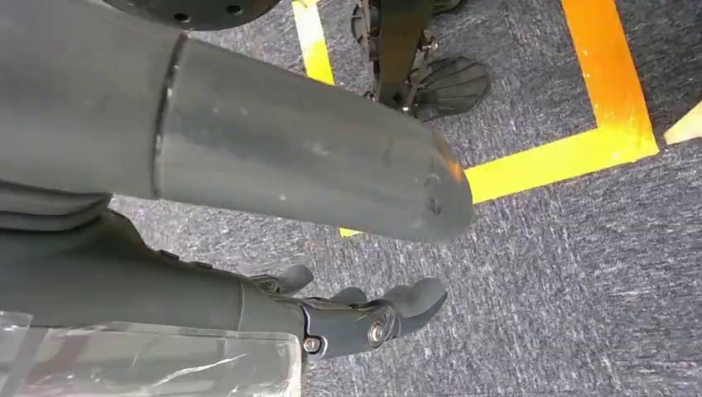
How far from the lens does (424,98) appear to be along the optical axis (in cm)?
61.0

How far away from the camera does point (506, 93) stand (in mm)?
561

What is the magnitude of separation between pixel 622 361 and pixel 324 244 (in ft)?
1.629

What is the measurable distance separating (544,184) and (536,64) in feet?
0.599

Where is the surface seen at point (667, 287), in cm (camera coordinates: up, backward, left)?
(-11.1, -45.8, -40.8)

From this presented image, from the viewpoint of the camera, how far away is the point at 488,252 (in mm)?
565

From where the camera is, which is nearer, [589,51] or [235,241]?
[589,51]

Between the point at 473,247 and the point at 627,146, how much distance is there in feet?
0.824

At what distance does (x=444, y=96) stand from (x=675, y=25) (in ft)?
0.992

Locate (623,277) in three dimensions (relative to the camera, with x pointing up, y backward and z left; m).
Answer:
(-0.103, -0.480, -0.369)

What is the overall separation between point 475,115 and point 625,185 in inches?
9.09

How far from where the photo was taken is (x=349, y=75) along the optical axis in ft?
2.308

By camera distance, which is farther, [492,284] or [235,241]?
[235,241]

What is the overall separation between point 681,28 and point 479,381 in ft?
1.852

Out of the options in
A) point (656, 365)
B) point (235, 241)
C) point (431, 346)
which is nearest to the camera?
point (656, 365)

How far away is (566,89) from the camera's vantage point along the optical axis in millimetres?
521

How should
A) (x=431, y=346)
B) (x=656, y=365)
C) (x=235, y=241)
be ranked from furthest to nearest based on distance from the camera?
(x=235, y=241), (x=431, y=346), (x=656, y=365)

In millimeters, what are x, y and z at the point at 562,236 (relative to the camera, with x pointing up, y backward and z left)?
(-51, -517, -307)

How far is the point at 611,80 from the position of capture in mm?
495

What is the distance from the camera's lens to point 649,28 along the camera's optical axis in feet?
1.562

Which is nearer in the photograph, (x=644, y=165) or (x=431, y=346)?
(x=644, y=165)

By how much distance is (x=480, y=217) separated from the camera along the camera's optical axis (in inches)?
22.54

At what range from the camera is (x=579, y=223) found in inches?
19.93
